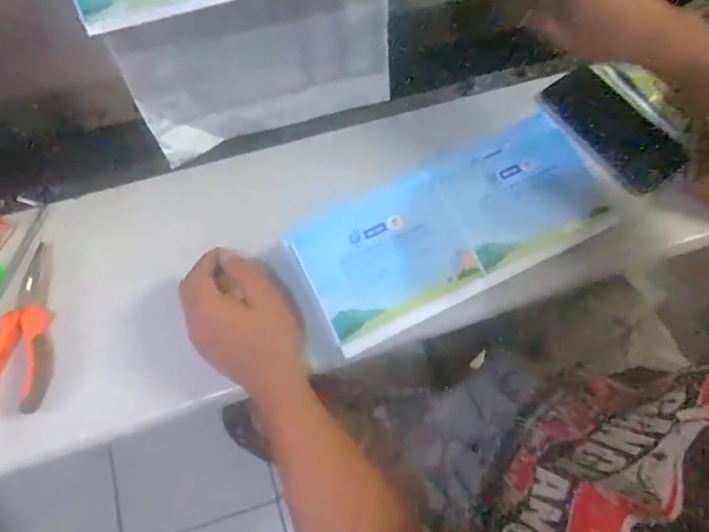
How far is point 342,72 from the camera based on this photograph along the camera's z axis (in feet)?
1.976

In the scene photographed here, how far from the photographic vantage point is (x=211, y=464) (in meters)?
1.101

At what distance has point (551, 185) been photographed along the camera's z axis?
51.9 cm

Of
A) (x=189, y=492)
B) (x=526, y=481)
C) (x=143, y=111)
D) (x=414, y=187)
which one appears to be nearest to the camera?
(x=526, y=481)

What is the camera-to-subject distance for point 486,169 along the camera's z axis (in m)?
0.515

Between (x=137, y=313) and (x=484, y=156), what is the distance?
36.6cm

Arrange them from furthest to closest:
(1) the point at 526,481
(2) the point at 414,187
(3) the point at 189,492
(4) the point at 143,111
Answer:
(3) the point at 189,492, (4) the point at 143,111, (2) the point at 414,187, (1) the point at 526,481

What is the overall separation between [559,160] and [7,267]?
1.794 feet

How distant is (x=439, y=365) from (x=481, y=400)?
57 mm

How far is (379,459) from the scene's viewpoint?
1.751 feet

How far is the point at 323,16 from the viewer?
52.3 centimetres

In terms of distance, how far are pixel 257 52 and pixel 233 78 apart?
0.041 meters

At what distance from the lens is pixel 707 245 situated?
54.0 cm

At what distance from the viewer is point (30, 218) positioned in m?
0.509

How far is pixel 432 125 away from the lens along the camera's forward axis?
0.570 metres

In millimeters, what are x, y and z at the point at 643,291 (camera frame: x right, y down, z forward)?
(303, 26, 539)

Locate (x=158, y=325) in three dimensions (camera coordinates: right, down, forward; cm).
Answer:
(-17.7, 5.4, 46.6)

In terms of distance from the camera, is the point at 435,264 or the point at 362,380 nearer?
the point at 435,264

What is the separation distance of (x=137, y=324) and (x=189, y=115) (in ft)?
0.832

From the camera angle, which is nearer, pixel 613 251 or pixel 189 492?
pixel 613 251

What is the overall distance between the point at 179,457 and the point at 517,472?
0.845 meters

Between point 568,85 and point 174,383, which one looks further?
point 568,85

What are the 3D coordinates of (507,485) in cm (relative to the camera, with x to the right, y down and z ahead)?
(13.5, 19.3, 45.3)
